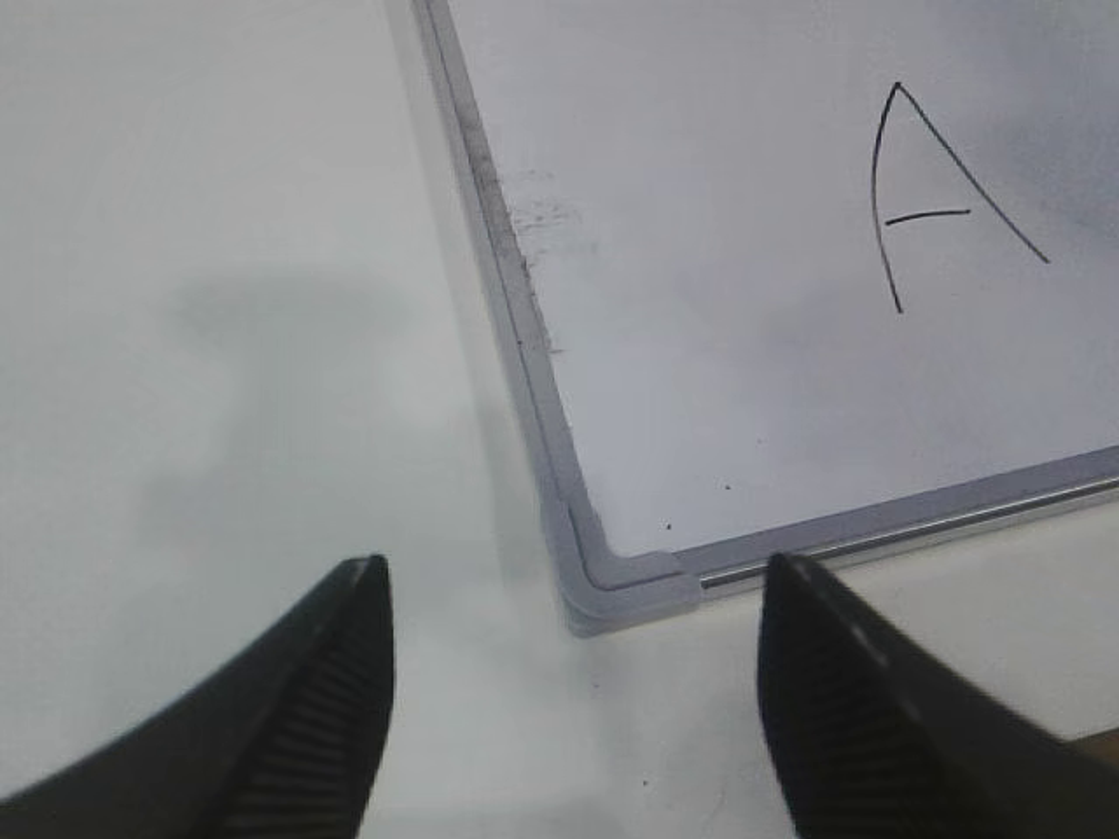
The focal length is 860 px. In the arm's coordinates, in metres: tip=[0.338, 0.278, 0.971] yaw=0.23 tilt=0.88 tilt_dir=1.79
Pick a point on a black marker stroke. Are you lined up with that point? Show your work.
Black marker stroke: at (899, 88)
Going straight down, the gripper lands at: (559, 761)
Gap right in the image ≈ 0.167 m
Gap up in the image ≈ 0.313 m
Image right, in the arm's axes = (cos(yaw), sin(yaw)) = (cos(0.23), sin(0.23)) = (0.974, 0.228)
Image up, in the arm's axes = (-sin(yaw), cos(yaw)) = (-0.228, 0.974)
Move = gap right × image right + gap up × image up = 0.167 × (0.974, 0.228) + 0.313 × (-0.228, 0.974) = (0.091, 0.343) m
Goal = tip + move = (0.338, 0.278) + (0.091, 0.343) = (0.429, 0.621) m
Length of the move = √(0.091² + 0.343²) = 0.355 m
Lined up (within 0.02 m)? 0.355 ≥ 0.02, so no
